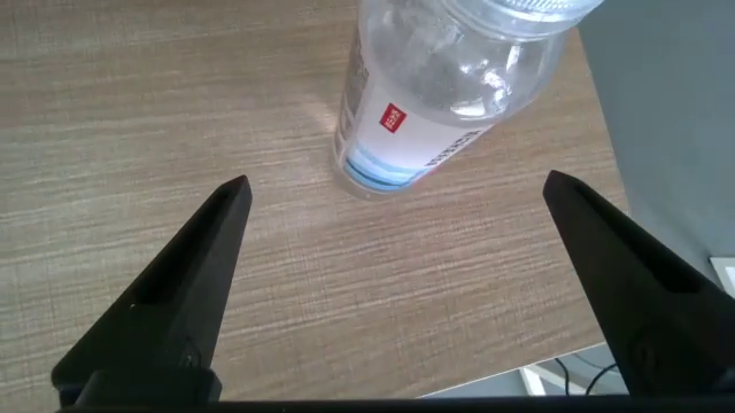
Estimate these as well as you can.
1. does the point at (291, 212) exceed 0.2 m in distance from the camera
Yes.
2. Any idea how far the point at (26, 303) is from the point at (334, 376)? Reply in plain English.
They're about 0.197 m apart.
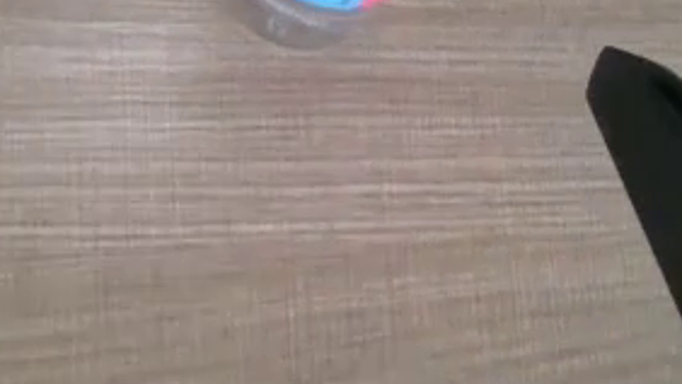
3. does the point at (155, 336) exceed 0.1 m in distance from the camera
Yes.
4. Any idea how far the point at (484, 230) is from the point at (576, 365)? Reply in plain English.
They're about 0.064 m apart.
